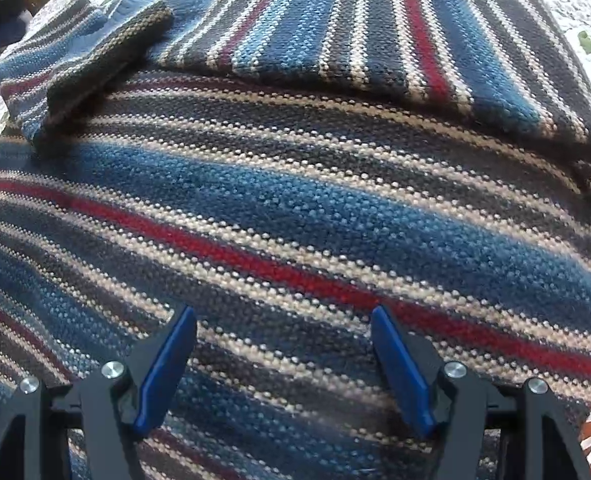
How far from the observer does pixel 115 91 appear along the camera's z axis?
7.36 inches

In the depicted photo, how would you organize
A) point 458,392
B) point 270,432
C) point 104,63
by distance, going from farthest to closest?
point 104,63
point 270,432
point 458,392

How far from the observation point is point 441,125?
13.5 centimetres

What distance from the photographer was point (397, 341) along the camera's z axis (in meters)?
0.091

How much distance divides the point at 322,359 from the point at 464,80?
0.154 meters

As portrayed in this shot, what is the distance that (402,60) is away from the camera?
0.141 m

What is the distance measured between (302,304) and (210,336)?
4.4cm

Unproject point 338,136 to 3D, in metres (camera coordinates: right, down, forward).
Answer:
(0.021, -0.050, 0.143)

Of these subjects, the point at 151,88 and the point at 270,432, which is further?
the point at 151,88

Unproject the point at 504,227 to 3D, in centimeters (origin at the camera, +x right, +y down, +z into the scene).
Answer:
(9.4, -0.5, 11.5)

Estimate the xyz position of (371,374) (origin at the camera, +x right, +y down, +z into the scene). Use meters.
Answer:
(0.031, 0.054, 0.113)

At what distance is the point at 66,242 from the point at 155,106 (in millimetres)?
104

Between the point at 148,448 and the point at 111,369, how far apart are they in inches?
3.48

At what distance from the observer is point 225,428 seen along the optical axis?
116mm

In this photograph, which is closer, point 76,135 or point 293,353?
point 293,353

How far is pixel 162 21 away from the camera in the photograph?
0.179 m

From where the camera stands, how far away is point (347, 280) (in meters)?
0.125

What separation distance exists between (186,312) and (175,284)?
3.5 cm

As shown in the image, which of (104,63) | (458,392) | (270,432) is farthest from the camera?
(104,63)

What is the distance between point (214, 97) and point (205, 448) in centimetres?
18.8

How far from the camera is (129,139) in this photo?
16.7 centimetres

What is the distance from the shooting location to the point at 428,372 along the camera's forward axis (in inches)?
3.02

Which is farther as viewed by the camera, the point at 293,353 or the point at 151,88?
the point at 151,88
